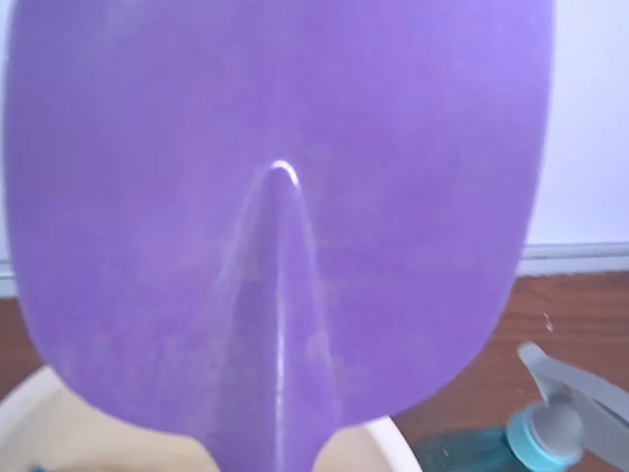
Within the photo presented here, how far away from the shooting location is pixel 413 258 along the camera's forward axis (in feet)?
0.24

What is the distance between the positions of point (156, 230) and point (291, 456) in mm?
38

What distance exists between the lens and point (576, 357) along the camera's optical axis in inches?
20.55

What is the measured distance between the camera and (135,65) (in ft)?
0.19

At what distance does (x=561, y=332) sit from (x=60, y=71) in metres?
0.57

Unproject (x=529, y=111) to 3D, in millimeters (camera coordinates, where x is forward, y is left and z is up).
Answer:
(68, -27, 14)

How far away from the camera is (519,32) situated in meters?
0.07

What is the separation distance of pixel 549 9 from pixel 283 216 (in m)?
0.04

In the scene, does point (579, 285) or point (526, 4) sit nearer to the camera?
point (526, 4)

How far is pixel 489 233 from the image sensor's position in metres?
0.07

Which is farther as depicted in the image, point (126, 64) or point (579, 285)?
point (579, 285)

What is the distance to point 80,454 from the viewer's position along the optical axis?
0.25 meters

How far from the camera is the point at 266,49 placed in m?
0.06

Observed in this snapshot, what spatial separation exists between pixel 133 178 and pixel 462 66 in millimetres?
43

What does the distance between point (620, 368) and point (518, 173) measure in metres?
0.55

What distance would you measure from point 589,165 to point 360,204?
0.54 meters

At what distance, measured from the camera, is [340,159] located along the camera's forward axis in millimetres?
65

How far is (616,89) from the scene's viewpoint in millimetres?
468

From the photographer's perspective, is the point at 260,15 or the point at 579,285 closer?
the point at 260,15

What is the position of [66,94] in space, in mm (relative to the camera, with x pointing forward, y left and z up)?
(58, 30, 16)

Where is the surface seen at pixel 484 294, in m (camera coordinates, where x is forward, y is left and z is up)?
(0.077, -0.025, -0.009)
